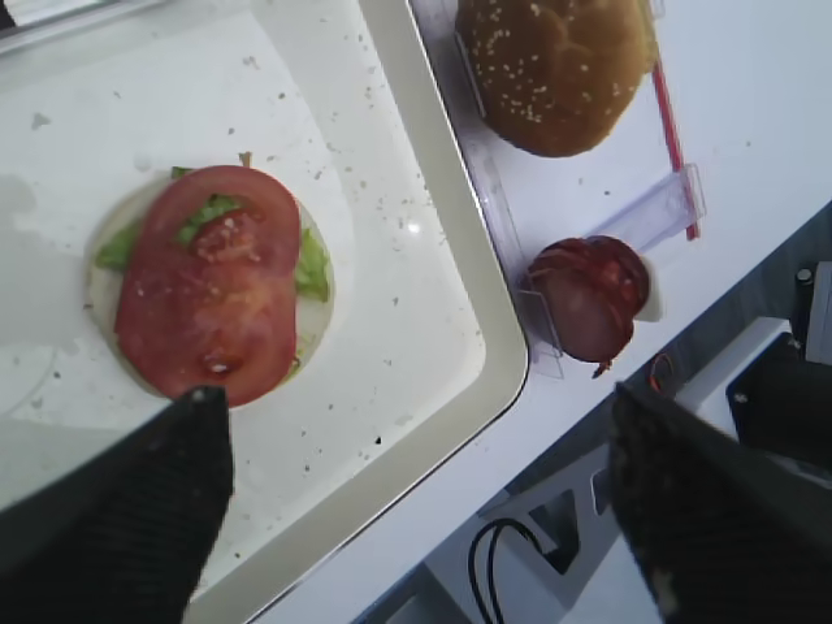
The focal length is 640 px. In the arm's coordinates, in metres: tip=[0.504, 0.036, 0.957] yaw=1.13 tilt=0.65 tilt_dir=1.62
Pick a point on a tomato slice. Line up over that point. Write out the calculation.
Tomato slice: at (206, 306)
Where the gripper would land: (208, 331)
Gap right in the image ≈ 0.000 m
Gap up in the image ≈ 0.009 m
Image right, in the arm's axes = (cos(yaw), sin(yaw)) = (cos(1.13), sin(1.13)) = (0.427, 0.904)
Image up, in the arm's axes = (-sin(yaw), cos(yaw)) = (-0.904, 0.427)
Move = gap right * image right + gap up * image up = 0.000 * (0.427, 0.904) + 0.009 * (-0.904, 0.427) = (-0.008, 0.004) m
Goal = tip + move = (0.504, 0.036) + (-0.008, 0.004) = (0.496, 0.040) m
Length of the move = sqrt((-0.008)^2 + 0.004^2) = 0.009 m
Lined up to begin with (within 0.02 m)? 0.009 < 0.02, so yes
